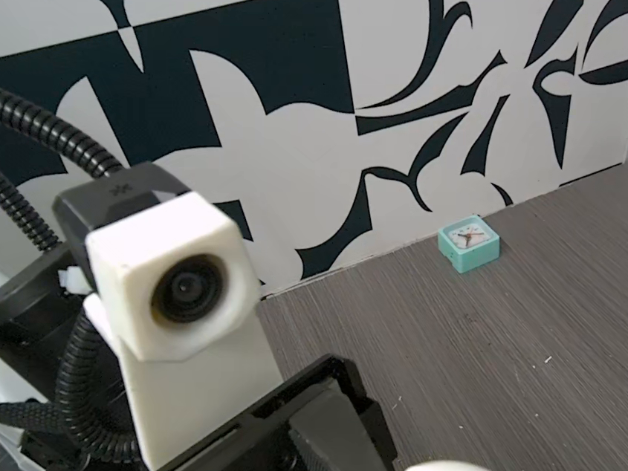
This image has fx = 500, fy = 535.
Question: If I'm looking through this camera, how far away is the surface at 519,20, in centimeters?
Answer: 64.0 centimeters

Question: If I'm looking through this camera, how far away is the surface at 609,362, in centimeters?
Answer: 45.1 centimeters

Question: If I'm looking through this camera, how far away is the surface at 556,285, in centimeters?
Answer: 55.0 centimeters

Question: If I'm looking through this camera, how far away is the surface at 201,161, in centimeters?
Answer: 62.3 centimeters

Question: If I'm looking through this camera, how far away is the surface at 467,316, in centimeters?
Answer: 54.4 centimeters

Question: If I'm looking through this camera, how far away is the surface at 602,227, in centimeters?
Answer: 60.9 centimeters

